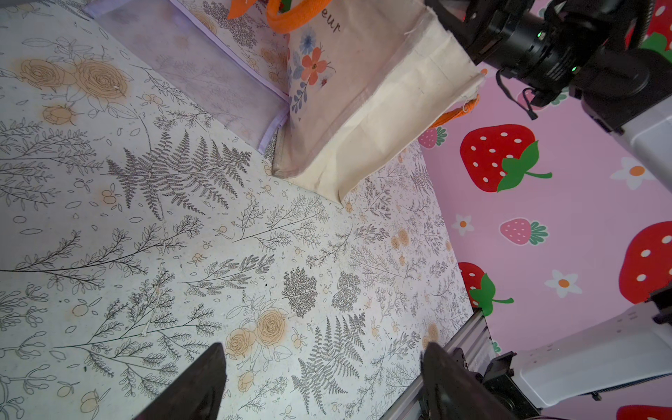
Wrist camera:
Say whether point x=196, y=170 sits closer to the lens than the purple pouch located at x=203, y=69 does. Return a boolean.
true
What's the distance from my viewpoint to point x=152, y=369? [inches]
8.4 in
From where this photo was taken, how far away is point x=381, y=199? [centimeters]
51.1 cm
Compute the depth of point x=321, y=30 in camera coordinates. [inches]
11.1 in
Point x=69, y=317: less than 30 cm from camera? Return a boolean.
true
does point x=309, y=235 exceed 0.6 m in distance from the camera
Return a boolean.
false
